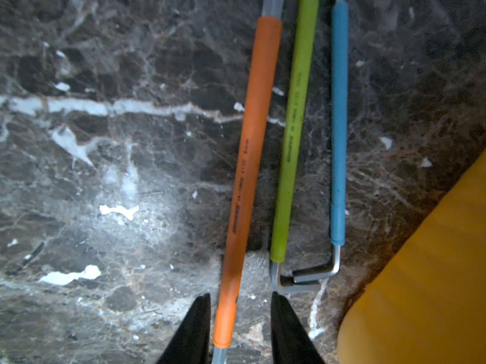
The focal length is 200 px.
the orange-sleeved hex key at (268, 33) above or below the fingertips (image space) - above
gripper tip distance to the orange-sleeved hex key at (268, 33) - 108mm
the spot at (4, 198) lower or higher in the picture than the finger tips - higher
